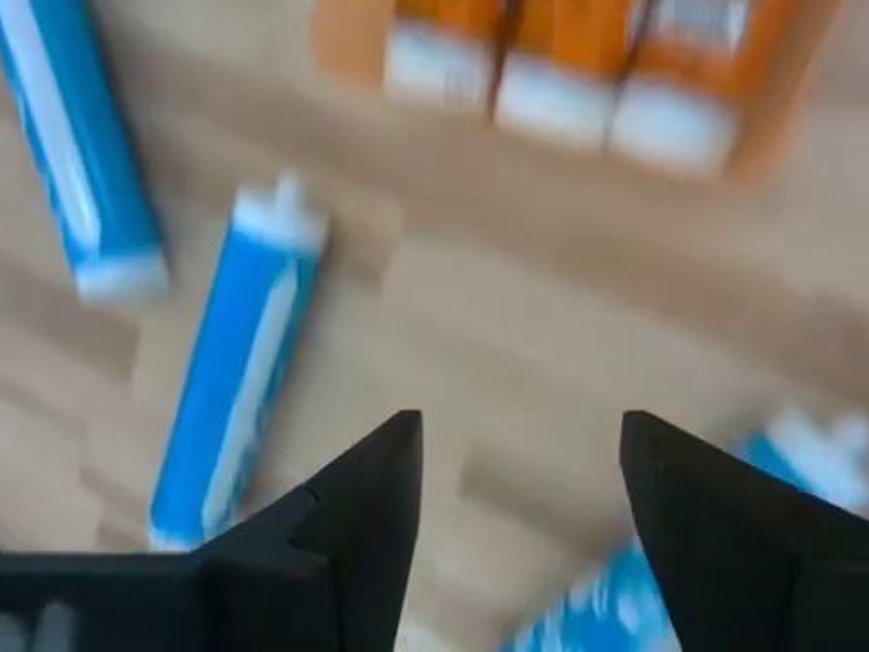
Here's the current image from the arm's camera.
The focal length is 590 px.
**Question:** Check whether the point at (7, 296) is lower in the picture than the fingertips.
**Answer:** No.

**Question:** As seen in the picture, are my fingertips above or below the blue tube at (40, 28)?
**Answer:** In the picture, the fingertips are below the blue tube at (40, 28).

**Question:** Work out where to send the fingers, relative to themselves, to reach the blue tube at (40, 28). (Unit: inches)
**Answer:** I'd say 9.3 inches left, 3.8 inches up and 9.8 inches forward.

